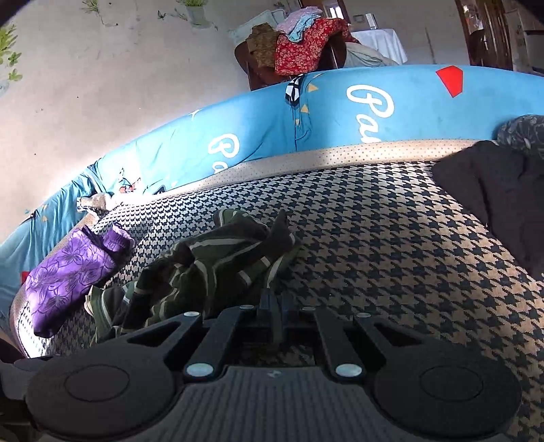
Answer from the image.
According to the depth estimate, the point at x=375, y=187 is 35.4 centimetres from the camera.
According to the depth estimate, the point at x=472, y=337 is 15.2 centimetres from the camera.
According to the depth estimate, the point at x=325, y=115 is 42.7 centimetres from the camera.
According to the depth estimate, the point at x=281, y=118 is 46.0 centimetres from the camera.
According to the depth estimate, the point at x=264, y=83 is 137.6 centimetres from the camera.
